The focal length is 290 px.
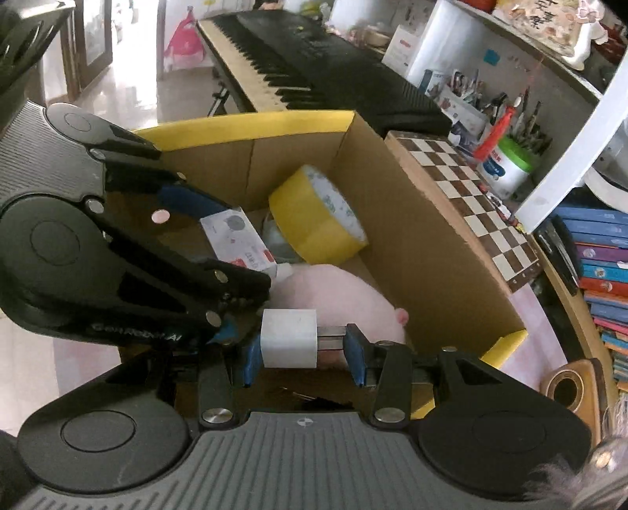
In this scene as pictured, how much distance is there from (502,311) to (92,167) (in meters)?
0.242

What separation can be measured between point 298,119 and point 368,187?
0.277 ft

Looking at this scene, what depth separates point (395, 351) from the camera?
0.088 meters

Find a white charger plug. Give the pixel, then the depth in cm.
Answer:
(289,343), 12.1 cm

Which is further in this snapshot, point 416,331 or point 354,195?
point 354,195

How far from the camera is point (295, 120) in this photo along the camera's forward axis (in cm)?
21.9

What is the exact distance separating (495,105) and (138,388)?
0.712m

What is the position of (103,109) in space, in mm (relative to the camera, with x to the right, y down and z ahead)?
(-1426, -1087, 1538)

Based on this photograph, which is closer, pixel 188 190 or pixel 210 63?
pixel 188 190

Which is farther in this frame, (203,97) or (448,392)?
(203,97)

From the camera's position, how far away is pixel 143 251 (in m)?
0.096

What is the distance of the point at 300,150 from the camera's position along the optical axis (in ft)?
0.818

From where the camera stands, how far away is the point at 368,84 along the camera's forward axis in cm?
47.2

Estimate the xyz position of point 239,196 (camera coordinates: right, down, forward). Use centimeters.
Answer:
(-5.9, -6.0, 26.7)

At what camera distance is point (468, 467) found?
0.037 meters

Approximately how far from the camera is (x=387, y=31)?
0.647m

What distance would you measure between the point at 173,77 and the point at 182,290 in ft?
8.140

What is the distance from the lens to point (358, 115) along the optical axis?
238mm
